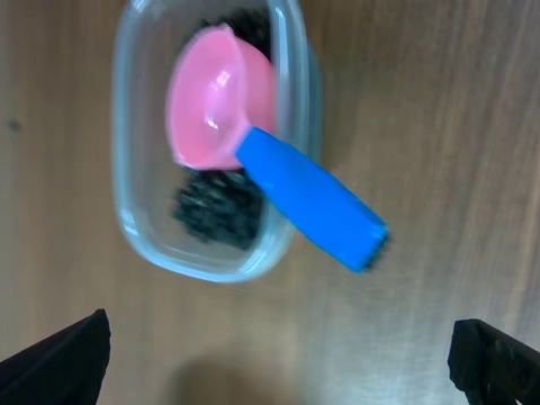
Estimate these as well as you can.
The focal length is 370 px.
Per the end effector's camera, does it need to go up or down to point at the pink scoop at x=219, y=96?
=> up
Alignment to the bowl at x=160, y=21, two components please: lateral and vertical. In centimetres, please. Round it.
=> 7 left, then 8 up
Question for the scene: gripper goes 10 centimetres ahead in its facing direction — is the bowl at x=160, y=21 still beyond it? Yes or no?
=> yes
Would moving the gripper 9 centimetres in its pointing direction leave it still before the pink scoop at x=219, y=96? Yes or no?
=> yes
